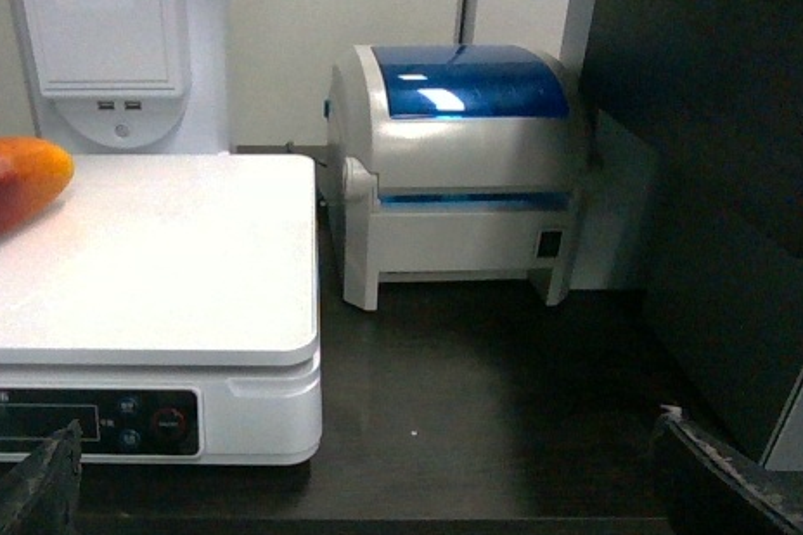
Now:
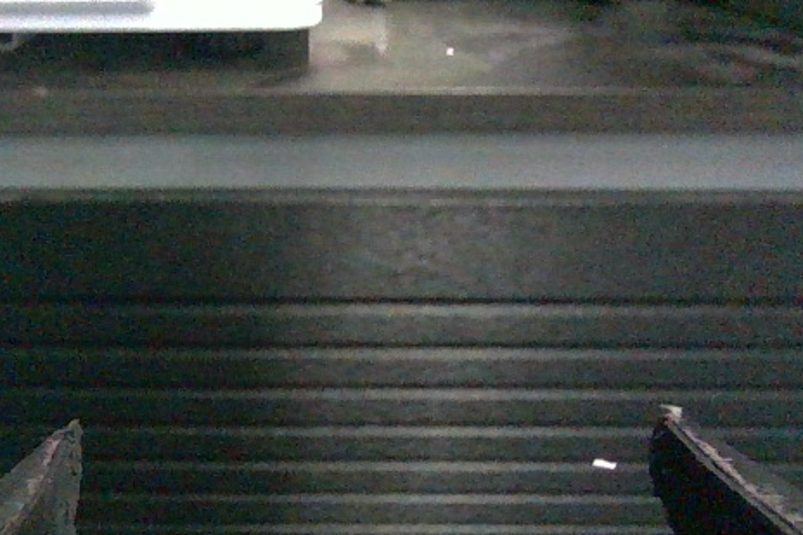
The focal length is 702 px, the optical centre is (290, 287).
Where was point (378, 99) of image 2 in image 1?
[359, 520]
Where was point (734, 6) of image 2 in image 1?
[646, 318]
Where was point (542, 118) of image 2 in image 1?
[474, 529]
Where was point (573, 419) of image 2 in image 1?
out of view
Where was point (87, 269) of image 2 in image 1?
out of view
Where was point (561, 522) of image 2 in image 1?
out of view
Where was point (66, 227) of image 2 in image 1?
out of view
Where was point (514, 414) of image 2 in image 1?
out of view
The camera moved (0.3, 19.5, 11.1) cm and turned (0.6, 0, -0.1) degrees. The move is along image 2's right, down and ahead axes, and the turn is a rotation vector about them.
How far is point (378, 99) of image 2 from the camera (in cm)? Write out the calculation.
Same point in image 1: (359, 520)
Lens distortion: small
Without the rotation = (359, 520) rotated by (-0.6, 0, 0.1) degrees = (359, 528)
Parallax in y = 528 - 99 = 429 px
Pixels from centre = 528 - 287 = 241 px
Depth = (focal length * move down - pixels from centre * move ahead) / parallax = (702 * 19.5 - 241 * 11.1) / 429 = (13689 - 2675.1) / 429 = 11013.9 / 429 = 25.7 cm
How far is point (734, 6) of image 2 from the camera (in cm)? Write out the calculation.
Same point in image 1: (646, 318)
Lens distortion: small
Without the rotation = (646, 318) rotated by (-0.6, 0, 0.1) degrees = (646, 326)
Parallax in y = 326 - 6 = 320 px
Pixels from centre = 326 - 287 = 39 px
Depth = (focal length * move down - pixels from centre * move ahead) / parallax = (702 * 19.5 - 39 * 11.1) / 320 = (13689 - 432.9) / 320 = 13256.1 / 320 = 41.4 cm
